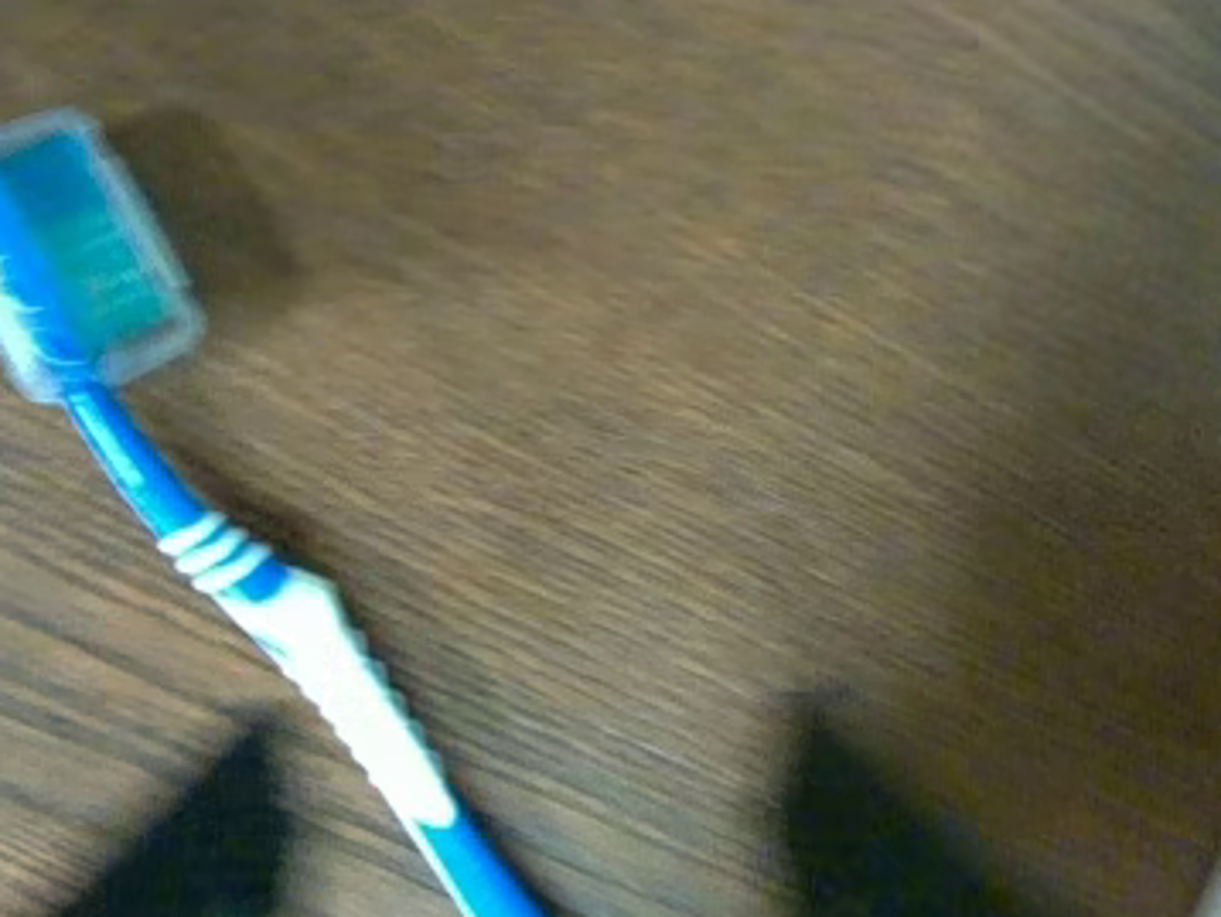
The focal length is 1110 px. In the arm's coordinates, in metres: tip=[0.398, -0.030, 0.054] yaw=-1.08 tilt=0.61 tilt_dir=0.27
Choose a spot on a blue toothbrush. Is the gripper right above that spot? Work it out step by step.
Blue toothbrush: at (69, 271)
Going straight down, the gripper lands at: (469, 658)
Error right in the picture ~ -0.054 m
Error up in the picture ~ 0.050 m
Picture right, in the arm's axes = (cos(yaw), sin(yaw)) = (cos(-1.08), sin(-1.08)) = (0.471, -0.882)
Picture up, in the arm's axes = (-sin(yaw), cos(yaw)) = (0.882, 0.471)
Move = error right * picture right + error up * picture up = -0.054 * (0.471, -0.882) + 0.050 * (0.882, 0.471) = (0.019, 0.071) m
Target = tip + move = (0.398, -0.030) + (0.019, 0.071) = (0.417, 0.041) m
Distance to move = sqrt(0.019**2 + 0.071**2) = 0.073 m
Lined up (within 0.02 m)? 0.073 >= 0.02, so no
